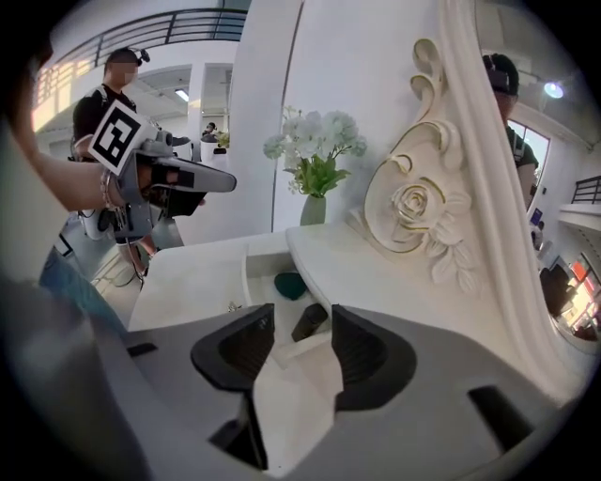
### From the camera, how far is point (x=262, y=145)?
0.639 meters from the camera.

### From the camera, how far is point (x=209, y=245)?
0.297 meters from the camera.

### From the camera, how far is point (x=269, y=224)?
0.947 meters from the camera.

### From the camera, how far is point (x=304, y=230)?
0.237 meters from the camera.

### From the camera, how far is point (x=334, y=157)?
0.244 meters from the camera.

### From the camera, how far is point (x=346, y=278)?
0.164 meters from the camera.

